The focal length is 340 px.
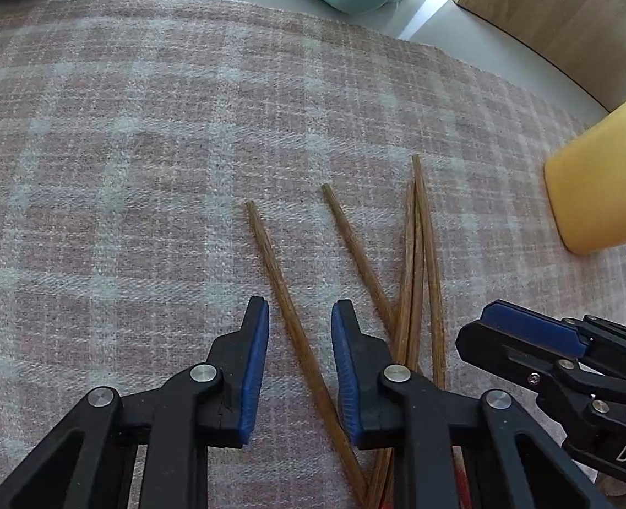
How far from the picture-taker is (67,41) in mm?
128

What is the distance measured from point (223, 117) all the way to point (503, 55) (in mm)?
327

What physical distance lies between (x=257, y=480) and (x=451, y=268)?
0.481 ft

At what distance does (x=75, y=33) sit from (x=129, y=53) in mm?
45

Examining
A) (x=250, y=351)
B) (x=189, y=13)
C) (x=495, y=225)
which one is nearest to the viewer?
(x=250, y=351)

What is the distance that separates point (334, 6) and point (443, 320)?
0.213 metres

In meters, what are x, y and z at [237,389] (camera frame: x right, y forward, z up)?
(-0.018, 0.077, -0.033)

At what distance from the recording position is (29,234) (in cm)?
11.0

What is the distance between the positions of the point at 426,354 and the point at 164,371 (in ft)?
0.407

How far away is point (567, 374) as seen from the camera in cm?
8.8

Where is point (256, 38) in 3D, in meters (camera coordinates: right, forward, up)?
(-0.033, 0.171, 0.128)

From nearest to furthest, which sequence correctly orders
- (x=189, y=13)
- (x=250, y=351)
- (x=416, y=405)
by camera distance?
1. (x=416, y=405)
2. (x=250, y=351)
3. (x=189, y=13)

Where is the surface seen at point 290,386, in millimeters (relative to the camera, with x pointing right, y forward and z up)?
(-9, 138, -57)

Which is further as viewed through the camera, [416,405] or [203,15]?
[203,15]

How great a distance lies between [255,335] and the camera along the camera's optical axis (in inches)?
3.89

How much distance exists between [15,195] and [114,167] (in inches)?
2.09

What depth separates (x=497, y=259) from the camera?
0.196 m

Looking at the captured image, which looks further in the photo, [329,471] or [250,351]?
[329,471]

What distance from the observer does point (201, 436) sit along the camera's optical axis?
0.217ft

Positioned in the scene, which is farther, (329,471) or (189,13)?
(189,13)

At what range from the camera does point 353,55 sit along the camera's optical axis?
194 millimetres

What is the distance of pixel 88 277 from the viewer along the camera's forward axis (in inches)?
4.62

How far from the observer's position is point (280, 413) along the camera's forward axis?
0.133 metres
